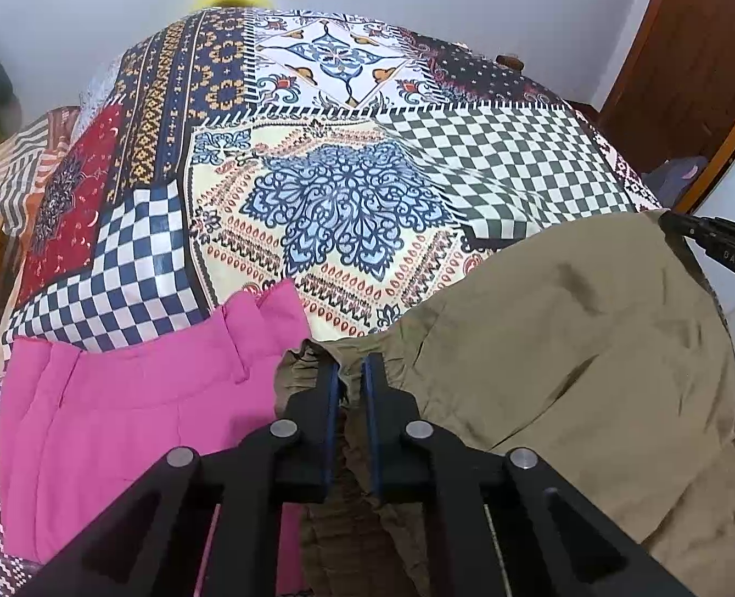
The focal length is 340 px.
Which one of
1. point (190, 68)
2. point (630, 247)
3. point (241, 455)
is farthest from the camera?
point (190, 68)

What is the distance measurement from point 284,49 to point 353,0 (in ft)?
3.052

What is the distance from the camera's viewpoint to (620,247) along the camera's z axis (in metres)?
0.179

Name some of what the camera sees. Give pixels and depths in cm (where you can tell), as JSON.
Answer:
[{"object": "door", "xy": [708, 46]}, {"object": "patchwork bedspread", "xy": [341, 200], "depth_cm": 20.0}]

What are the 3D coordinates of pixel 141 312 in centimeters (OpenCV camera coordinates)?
(-15.5, 1.2, 19.5)

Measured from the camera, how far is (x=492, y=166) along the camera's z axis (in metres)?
0.279

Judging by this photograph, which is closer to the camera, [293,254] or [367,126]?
[293,254]

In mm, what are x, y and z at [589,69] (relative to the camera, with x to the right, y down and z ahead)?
(1336, -1308, 1314)

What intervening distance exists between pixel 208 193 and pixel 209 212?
0.016m

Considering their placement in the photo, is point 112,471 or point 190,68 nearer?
point 112,471

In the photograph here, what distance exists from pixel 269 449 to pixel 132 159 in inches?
10.77

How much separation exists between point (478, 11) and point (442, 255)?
143.6 cm

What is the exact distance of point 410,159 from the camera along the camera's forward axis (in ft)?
0.752

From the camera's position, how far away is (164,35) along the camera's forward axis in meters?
0.272

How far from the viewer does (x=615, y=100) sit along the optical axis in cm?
134.5

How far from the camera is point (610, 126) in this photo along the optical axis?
1.457 meters

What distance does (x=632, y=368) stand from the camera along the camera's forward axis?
0.482 feet

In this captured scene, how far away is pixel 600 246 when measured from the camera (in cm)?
17.6
